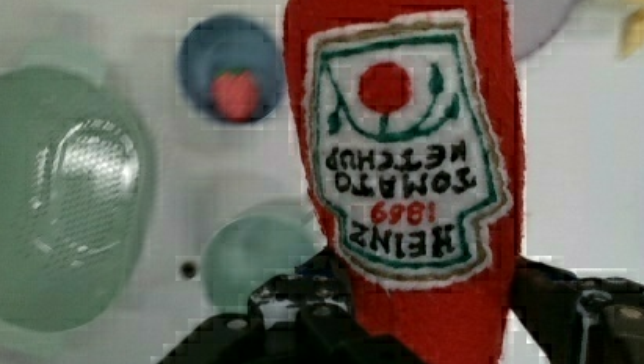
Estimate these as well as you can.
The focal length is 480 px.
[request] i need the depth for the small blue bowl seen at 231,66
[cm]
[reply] 48.6cm
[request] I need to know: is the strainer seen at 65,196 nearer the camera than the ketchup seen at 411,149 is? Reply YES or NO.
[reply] NO
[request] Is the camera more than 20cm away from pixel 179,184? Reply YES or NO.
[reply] YES
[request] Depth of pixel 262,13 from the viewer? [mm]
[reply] 489mm
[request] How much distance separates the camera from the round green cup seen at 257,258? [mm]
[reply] 480mm
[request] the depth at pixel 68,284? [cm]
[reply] 47.4cm
